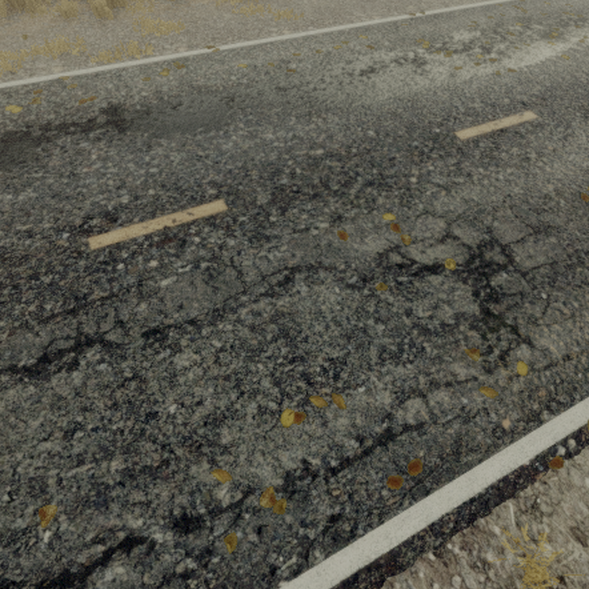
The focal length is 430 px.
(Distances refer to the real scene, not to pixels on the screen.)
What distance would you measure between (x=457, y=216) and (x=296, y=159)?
2115mm

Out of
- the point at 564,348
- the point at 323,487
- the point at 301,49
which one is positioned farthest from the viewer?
the point at 301,49

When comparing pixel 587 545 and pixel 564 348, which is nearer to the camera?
pixel 587 545

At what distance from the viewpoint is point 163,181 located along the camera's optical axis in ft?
16.6

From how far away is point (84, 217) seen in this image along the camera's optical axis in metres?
4.64

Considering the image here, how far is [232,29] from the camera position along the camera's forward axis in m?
7.91

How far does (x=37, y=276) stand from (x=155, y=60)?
4433mm

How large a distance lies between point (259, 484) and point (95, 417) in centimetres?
144

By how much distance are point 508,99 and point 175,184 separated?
5.31 metres

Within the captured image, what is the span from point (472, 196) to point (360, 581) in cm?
434

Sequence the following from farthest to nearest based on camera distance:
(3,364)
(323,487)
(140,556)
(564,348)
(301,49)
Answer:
(301,49) > (564,348) > (3,364) > (323,487) > (140,556)

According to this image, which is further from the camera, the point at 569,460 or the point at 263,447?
the point at 569,460

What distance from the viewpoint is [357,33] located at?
7773mm

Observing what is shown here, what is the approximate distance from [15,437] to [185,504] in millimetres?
1450

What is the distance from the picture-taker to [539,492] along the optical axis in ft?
11.8

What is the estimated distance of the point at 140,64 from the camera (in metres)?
6.70

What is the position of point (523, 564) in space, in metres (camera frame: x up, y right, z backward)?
(-1.99, 1.69, -3.14)

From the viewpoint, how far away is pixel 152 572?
9.69 ft

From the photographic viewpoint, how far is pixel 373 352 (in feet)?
13.2

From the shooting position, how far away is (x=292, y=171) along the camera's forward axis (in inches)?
209

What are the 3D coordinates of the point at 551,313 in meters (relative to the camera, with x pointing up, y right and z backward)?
(-0.20, 2.67, -4.44)

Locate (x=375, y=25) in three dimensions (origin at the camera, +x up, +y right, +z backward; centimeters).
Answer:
(505, 152, -803)
